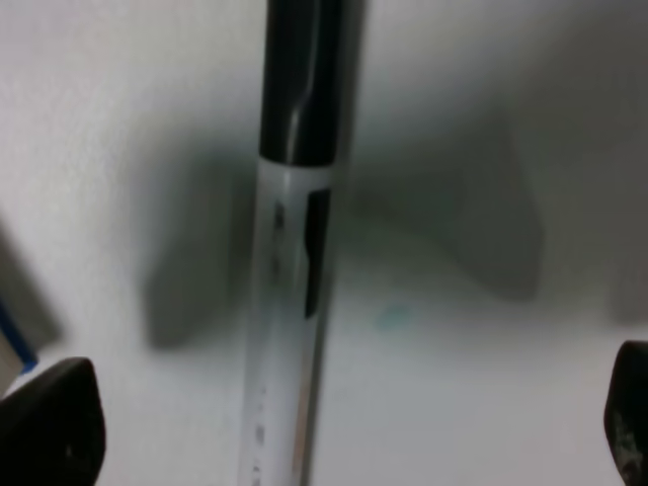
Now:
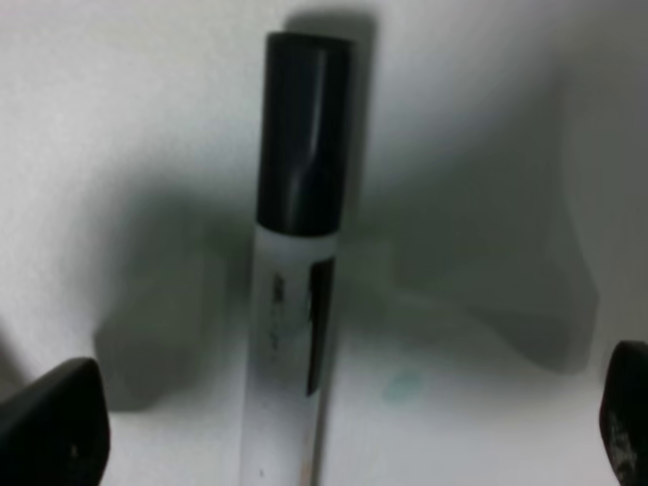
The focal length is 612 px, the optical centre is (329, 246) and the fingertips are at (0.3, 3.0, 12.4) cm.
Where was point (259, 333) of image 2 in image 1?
[262, 260]
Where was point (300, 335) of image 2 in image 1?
[298, 260]
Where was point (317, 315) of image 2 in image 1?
[314, 242]
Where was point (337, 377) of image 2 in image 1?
[334, 309]
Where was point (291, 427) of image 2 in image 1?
[291, 348]
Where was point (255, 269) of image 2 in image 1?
[258, 199]
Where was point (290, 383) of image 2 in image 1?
[289, 306]
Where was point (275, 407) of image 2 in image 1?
[277, 329]
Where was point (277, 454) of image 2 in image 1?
[279, 374]
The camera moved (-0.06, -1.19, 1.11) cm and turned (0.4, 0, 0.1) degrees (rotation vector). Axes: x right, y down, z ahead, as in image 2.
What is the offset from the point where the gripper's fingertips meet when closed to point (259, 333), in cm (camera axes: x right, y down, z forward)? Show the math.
Match in image 1: (262, 260)
Lens distortion: small
Corrected for the turn = (262, 260) rotated by (-0.4, 0, -0.1) degrees = (262, 264)
Shift in y = 264 - 333 = -69 px
Pixels from centre = 264 - 246 = 18 px
Depth = (focal length * move down - pixels from centre * move ahead) / shift = (612 * (-1.19) - 18 * 1.11) / (-69) = (-728.28 - 19.98) / (-69) = -748.26 / (-69) = 10.8 cm
Right of the camera = (x - centre x) * depth / focal length = (259 - 329) * 10.8 / 612 = -1.2 cm
Down from the camera = (y - centre y) * depth / focal length = (333 - 246) * 10.8 / 612 = 1.5 cm
From the fingertips = (right, down, depth) - fingertips = (-1.2, 1.5, 10.8) - (0.3, 3.0, 12.4) = (-1.5, -1.5, -1.6) cm
Between the fingers? no
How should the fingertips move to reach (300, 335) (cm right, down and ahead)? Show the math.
Match in image 1: (298, 260)
Lens distortion: small
Corrected for the turn = (298, 260) rotated by (-0.4, 0, -0.1) degrees = (298, 264)
Shift in y = 264 - 335 = -71 px
Pixels from centre = 264 - 246 = 18 px
Depth = (focal length * move down - pixels from centre * move ahead) / shift = (612 * (-1.19) - 18 * 1.11) / (-71) = (-728.28 - 19.98) / (-71) = -748.26 / (-71) = 10.5 cm
Right of the camera = (x - centre x) * depth / focal length = (300 - 329) * 10.5 / 612 = -0.5 cm
Down from the camera = (y - centre y) * depth / focal length = (335 - 246) * 10.5 / 612 = 1.5 cm
From the fingertips = (right, down, depth) - fingertips = (-0.5, 1.5, 10.5) - (0.3, 3.0, 12.4) = (-0.8, -1.5, -1.9) cm
Between the fingers? no
